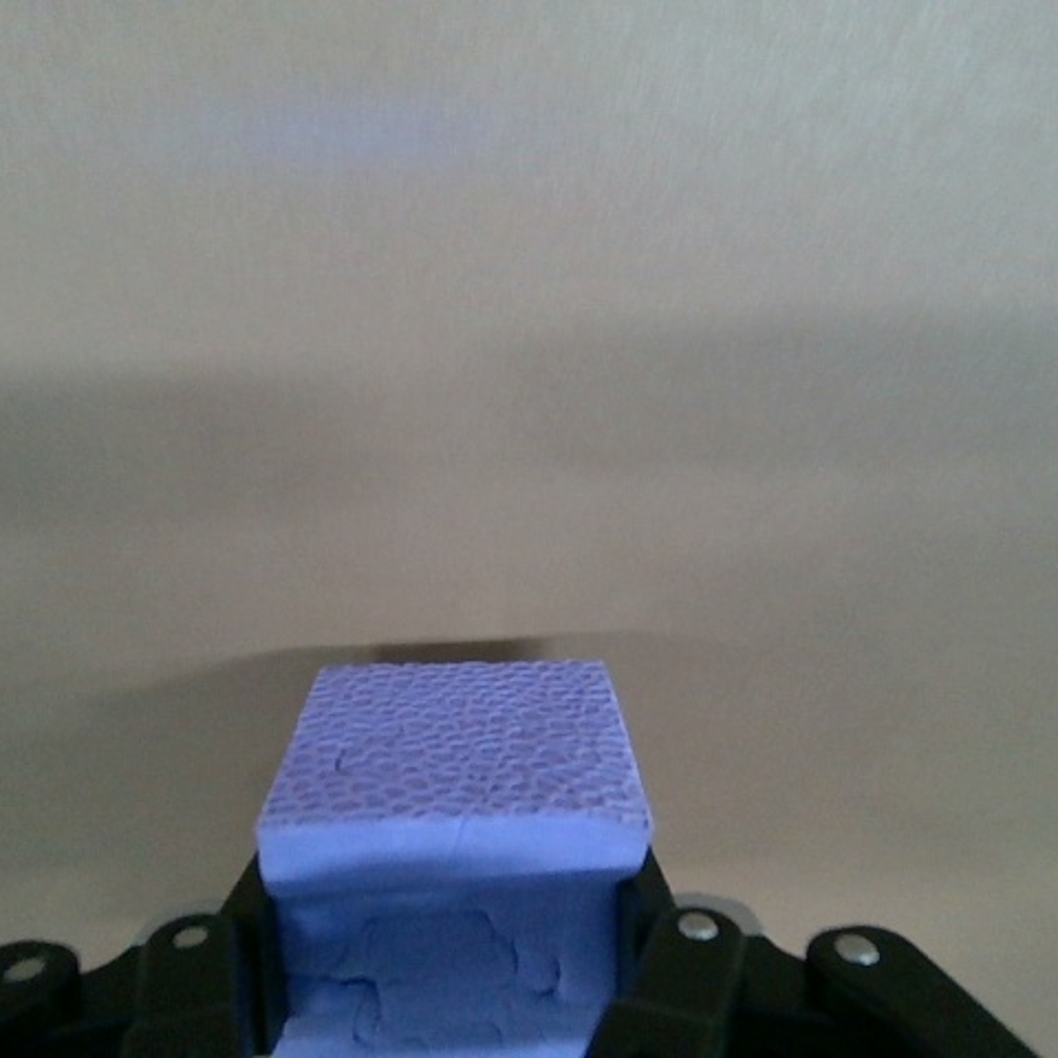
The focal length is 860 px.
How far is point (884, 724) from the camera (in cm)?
22.2
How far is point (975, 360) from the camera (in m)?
0.19
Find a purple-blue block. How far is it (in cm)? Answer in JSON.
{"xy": [455, 821], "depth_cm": 12.1}
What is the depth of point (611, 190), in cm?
17.1
